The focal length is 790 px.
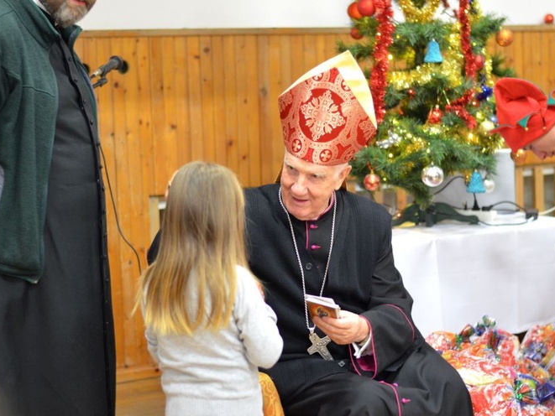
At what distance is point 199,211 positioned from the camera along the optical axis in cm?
195

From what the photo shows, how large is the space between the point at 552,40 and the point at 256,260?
12.2 feet

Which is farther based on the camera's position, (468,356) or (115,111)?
(115,111)

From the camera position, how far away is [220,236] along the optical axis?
1.97 metres

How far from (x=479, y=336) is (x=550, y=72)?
282 centimetres

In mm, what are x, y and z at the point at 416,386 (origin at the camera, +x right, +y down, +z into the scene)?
(431, 552, 2456)

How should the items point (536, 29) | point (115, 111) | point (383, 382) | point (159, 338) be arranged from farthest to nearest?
point (536, 29) → point (115, 111) → point (383, 382) → point (159, 338)

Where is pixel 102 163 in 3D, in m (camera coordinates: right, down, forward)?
(-0.92, -0.24, 4.21)

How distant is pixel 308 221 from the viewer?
2587 mm

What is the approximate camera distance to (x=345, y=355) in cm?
252

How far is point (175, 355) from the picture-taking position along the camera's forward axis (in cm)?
200

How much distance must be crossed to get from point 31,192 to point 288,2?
8.79 ft

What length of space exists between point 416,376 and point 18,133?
1383 mm

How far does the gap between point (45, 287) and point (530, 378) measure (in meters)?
1.88

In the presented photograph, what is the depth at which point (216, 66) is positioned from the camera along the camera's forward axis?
430 centimetres

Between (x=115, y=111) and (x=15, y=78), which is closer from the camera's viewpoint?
(x=15, y=78)

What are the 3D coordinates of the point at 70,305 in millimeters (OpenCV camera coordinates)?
(-591, 280, 2278)

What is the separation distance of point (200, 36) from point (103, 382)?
2343 mm

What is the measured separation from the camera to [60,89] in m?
2.26

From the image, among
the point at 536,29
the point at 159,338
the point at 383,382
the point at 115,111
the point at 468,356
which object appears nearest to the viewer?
the point at 159,338

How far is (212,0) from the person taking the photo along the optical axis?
4261 millimetres

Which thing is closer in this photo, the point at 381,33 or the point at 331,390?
the point at 331,390

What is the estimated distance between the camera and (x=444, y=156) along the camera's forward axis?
137 inches
